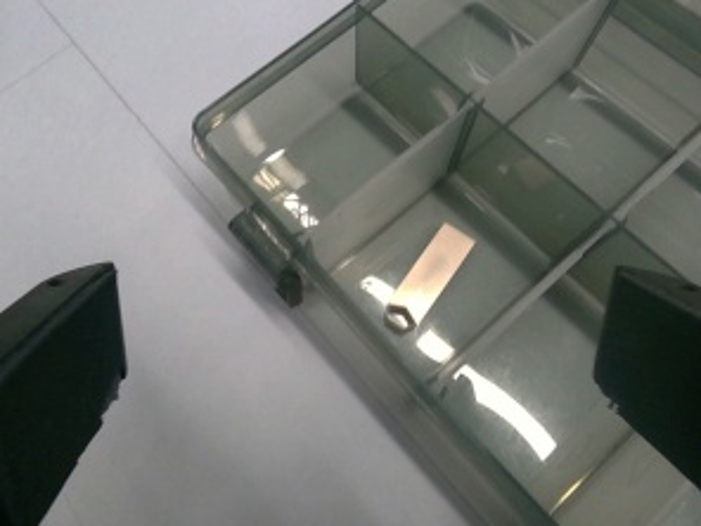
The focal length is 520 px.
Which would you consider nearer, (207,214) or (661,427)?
(661,427)

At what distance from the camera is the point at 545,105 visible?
0.625 feet

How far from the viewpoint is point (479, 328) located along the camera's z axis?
16.6 centimetres

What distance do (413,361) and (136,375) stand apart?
0.291 ft

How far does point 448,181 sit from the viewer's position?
0.592 ft

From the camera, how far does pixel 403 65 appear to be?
158 millimetres

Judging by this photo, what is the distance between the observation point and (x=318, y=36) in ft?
0.507

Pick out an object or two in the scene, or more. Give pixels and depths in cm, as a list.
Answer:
- small hex nut (396, 318): 16.5 cm
- latch (268, 245): 13.9 cm

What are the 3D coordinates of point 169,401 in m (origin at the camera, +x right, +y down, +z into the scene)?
(-0.057, 0.044, 0.159)

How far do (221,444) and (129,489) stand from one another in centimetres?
3.1

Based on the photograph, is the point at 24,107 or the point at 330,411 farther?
the point at 24,107

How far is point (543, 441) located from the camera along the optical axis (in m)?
0.156

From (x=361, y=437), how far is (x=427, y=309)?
0.144 feet

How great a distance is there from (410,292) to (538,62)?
0.081m

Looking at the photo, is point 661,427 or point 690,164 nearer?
point 661,427

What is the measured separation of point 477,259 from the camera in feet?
0.567

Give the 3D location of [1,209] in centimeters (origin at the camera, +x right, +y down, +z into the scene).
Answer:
(-13.0, -2.0, 18.1)

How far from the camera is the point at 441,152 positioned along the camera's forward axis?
0.518 ft
